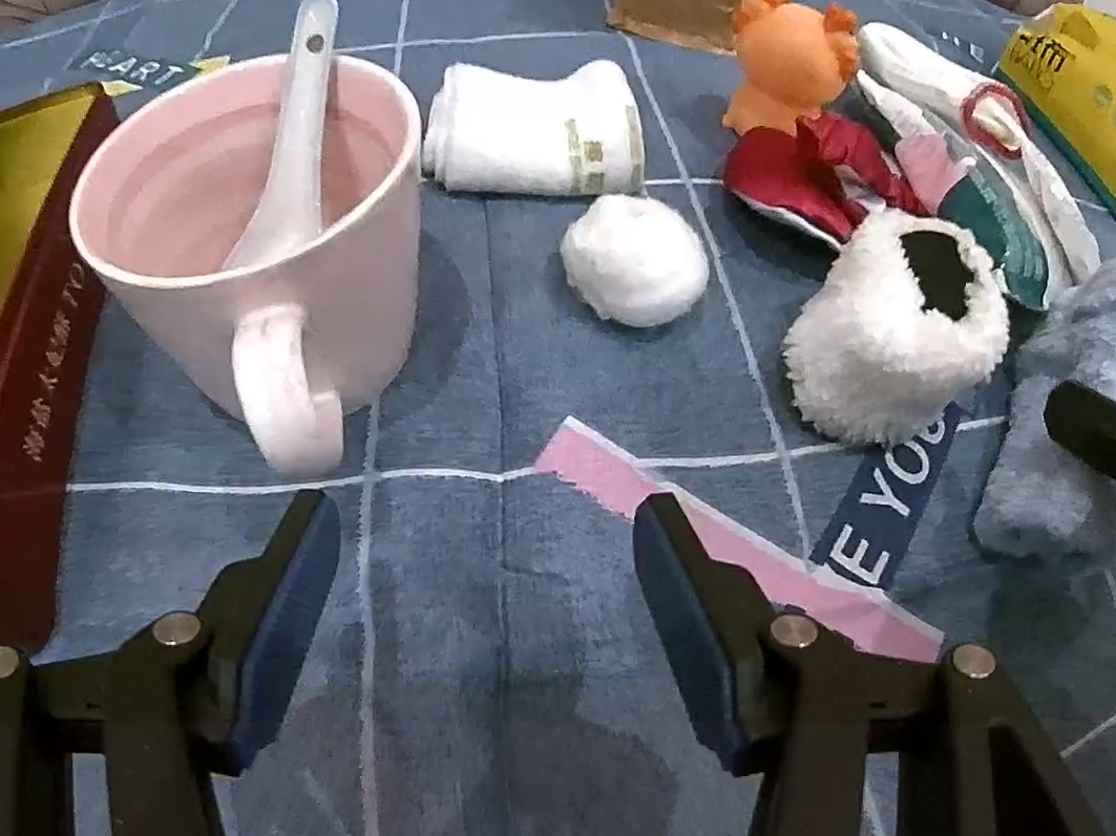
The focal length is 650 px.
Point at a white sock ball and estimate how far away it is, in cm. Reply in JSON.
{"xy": [632, 256], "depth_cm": 18.9}
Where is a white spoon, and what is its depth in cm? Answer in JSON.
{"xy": [288, 209], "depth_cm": 18.7}
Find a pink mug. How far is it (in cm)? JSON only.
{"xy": [294, 341], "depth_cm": 12.5}
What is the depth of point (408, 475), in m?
0.175
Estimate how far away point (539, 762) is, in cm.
12.5
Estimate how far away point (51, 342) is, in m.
0.180
